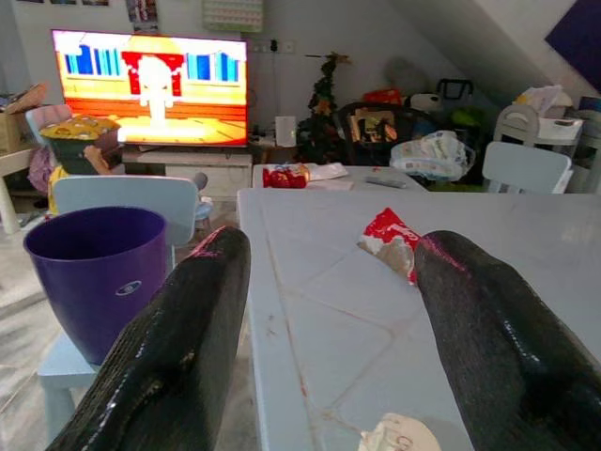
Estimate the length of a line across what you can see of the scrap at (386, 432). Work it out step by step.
Real size ≈ 4.1 cm
Opposite edges: (362, 432), (431, 432)
Apparent size = 431 - 362 = 69 px
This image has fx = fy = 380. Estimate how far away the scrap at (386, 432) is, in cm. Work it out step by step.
Distance = focal length * real size / apparent size = 380 * 4.1 / 69 = 22.6 cm
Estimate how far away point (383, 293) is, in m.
0.38
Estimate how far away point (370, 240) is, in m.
0.47
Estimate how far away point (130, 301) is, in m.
0.79
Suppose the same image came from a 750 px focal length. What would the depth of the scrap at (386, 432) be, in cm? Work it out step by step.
Distance = focal length * real size / apparent size = 750 * 4.1 / 69 = 44.6 cm
